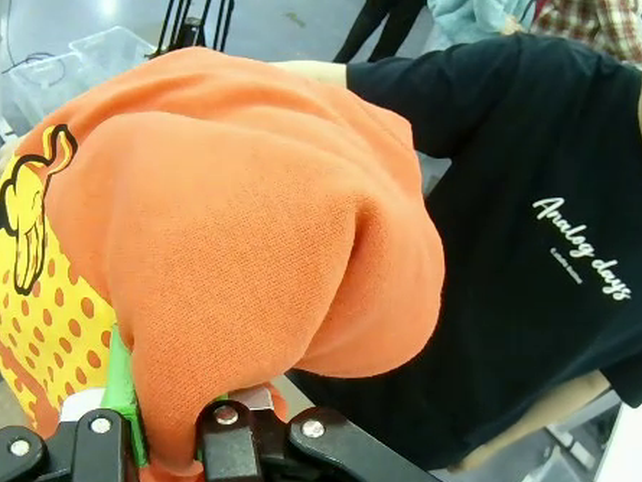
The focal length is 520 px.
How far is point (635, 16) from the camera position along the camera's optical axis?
1663 millimetres

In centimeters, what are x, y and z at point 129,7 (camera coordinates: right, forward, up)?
(-116.7, 288.7, 144.8)

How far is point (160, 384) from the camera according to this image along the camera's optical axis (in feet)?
0.34

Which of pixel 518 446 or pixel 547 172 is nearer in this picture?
pixel 547 172

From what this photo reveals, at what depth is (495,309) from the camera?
574 millimetres

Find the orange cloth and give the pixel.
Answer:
[247, 218]

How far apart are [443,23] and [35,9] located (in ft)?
7.68

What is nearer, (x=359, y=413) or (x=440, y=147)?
(x=440, y=147)

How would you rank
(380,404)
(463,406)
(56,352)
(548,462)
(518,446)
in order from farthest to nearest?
(518,446), (548,462), (380,404), (463,406), (56,352)

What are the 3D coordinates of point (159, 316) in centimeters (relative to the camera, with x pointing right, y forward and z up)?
(-3.3, 10.5, -1.6)

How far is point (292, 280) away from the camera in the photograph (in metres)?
0.11

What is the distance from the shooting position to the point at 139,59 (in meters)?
2.37

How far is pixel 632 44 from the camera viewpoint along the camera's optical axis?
166.8 centimetres

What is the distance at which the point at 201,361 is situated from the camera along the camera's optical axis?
0.345ft

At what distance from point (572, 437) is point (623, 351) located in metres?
1.70

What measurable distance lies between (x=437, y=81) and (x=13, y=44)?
103.05 inches

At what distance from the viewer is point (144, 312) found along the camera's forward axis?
105 millimetres

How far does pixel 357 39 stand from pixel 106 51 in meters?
1.36
